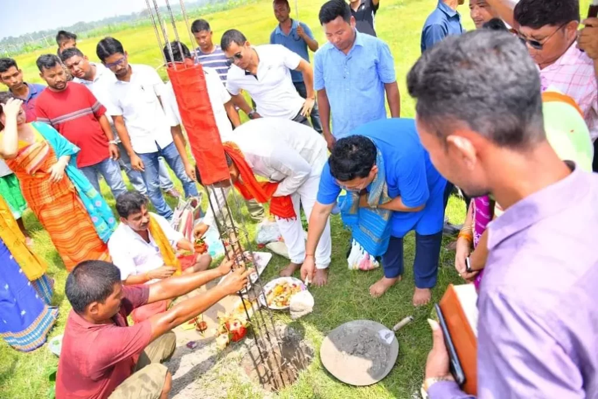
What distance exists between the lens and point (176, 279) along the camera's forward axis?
3.16 m

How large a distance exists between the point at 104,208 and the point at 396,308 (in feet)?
11.2

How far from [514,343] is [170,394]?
3.13 m

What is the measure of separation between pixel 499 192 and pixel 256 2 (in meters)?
22.6

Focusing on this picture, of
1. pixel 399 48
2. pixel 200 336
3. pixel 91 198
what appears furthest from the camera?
pixel 399 48

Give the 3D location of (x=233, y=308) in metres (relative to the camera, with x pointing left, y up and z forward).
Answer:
(0.66, -1.10, 4.07)

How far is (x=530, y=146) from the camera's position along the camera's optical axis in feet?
3.16

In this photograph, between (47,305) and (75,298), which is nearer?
(75,298)

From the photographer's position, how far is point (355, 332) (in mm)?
3297

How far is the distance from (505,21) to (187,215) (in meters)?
3.88

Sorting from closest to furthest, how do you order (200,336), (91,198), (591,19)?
(591,19), (200,336), (91,198)

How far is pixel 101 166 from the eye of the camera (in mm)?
5188

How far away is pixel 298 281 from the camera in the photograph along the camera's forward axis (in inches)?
155

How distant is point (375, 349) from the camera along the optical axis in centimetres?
314

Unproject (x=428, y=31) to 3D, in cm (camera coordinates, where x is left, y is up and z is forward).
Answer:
(-144, 185, 446)

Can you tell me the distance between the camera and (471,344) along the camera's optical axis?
1370 mm

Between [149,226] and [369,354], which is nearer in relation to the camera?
[369,354]

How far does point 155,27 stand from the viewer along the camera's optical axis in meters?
1.95

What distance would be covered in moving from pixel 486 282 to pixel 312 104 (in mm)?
4314

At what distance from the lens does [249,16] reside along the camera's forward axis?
62.5 ft

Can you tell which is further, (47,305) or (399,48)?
(399,48)

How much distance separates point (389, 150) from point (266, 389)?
6.74 feet

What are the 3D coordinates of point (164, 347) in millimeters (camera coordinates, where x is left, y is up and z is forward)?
(1138, -1255, 3424)
